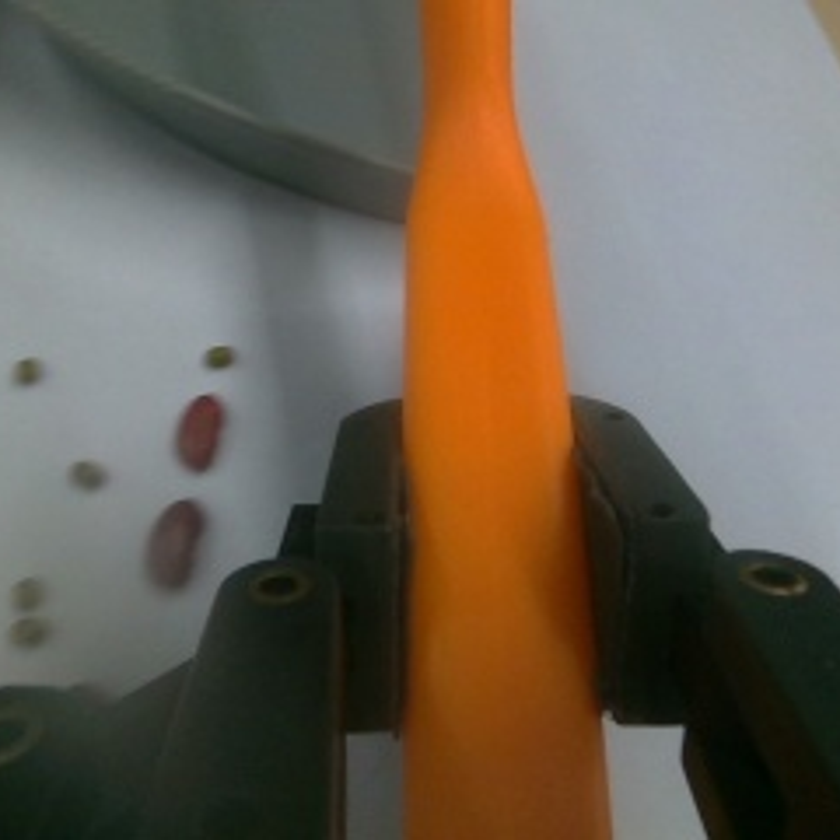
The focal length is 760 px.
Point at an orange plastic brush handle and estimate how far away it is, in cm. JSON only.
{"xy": [502, 726], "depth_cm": 7.5}
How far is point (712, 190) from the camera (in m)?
0.241
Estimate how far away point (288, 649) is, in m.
0.062
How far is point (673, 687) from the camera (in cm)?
7.7
